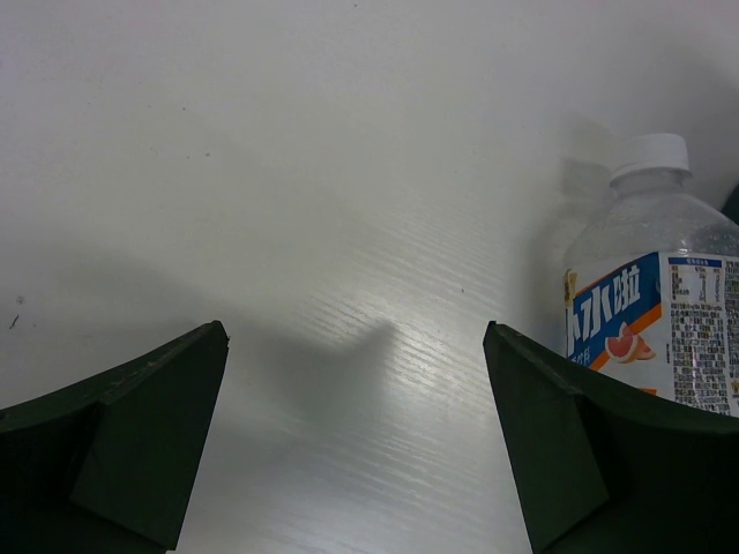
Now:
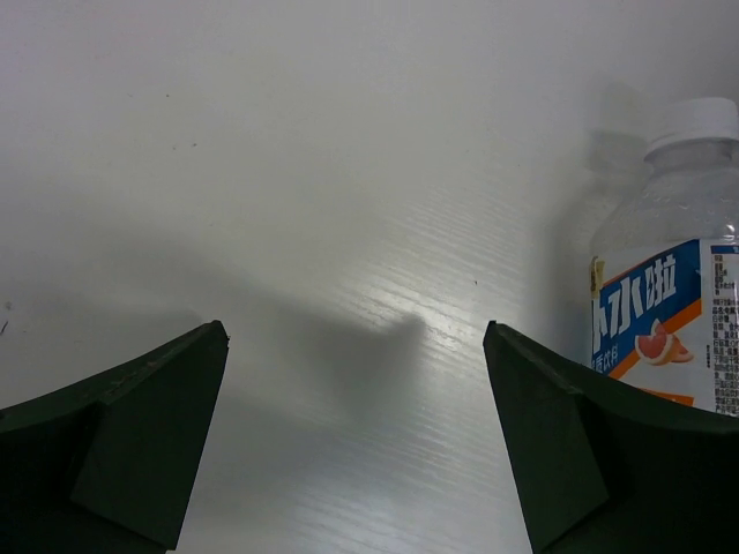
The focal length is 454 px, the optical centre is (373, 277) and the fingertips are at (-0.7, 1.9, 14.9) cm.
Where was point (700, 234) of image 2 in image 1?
[659, 248]
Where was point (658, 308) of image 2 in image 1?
[625, 312]
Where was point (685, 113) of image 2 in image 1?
[643, 146]
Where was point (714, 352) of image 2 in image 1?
[672, 350]
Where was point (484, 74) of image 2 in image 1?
[471, 104]
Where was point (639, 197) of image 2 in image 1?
[606, 217]
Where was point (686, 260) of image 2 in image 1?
[648, 270]
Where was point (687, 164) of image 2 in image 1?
[646, 189]
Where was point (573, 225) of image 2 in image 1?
[548, 242]
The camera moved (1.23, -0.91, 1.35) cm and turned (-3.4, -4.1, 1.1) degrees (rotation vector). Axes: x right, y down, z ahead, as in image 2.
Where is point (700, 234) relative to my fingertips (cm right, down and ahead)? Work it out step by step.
Match in image 1: (659, 248)
Lens distortion: small
Without the rotation = (659, 248) rotated by (3.4, 4.1, -1.1) degrees = (708, 213)
Parallax in y = 213 − 234 = -21 px
Pixels from centre = 213 − 277 = -64 px
Depth = (focal length × move down − pixels from centre × move ahead) ÷ parallax = (454 × (-0.91) − (-64) × 1.35) ÷ (-21) = (-413.14 − (-86.4)) ÷ (-21) = -326.74 ÷ (-21) = 15.6 cm
Right of the camera ≈ 11.4 cm
Down from the camera ≈ -1.5 cm
Offset = (right, down, depth) − fingertips = (11.4, -1.5, 15.6) − (-0.7, 1.9, 14.9) = (12.1, -3.4, 0.7) cm
Between the fingers? no
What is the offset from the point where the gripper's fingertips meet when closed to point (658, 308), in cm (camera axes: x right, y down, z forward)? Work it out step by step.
Match in image 1: (625, 312)
Lens distortion: small
Without the rotation = (625, 312) rotated by (3.4, 4.1, -1.1) degrees = (669, 281)
Parallax in y = 281 − 308 = -27 px
Pixels from centre = 281 − 277 = 4 px
Depth = (focal length × move down − pixels from centre × move ahead) ÷ parallax = (454 × (-0.91) − 4 × 1.35) ÷ (-27) = (-413.14 − 5.4) ÷ (-27) = -418.54 ÷ (-27) = 15.5 cm
Right of the camera = (x − centre x) × depth ÷ focal length = (658 − 373) × 15.5 ÷ 454 = 9.7 cm
Down from the camera = (y − centre y) × depth ÷ focal length = (308 − 277) × 15.5 ÷ 454 = 1.1 cm
Offset = (right, down, depth) − fingertips = (9.7, 1.1, 15.5) − (-0.7, 1.9, 14.9) = (10.4, -0.8, 0.6) cm
Between the fingers? no
